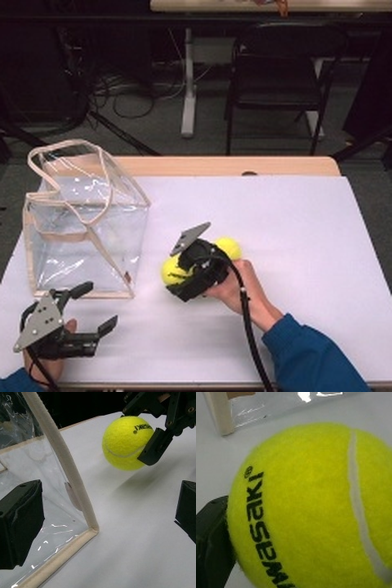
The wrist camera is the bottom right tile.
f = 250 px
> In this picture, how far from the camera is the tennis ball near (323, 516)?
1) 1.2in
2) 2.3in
2
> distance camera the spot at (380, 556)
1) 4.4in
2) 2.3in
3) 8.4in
2
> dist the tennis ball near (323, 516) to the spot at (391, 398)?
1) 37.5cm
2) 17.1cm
2
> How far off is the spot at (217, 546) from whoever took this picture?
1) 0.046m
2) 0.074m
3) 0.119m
2
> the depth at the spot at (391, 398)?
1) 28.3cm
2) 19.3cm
2
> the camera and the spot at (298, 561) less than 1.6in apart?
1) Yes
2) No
2
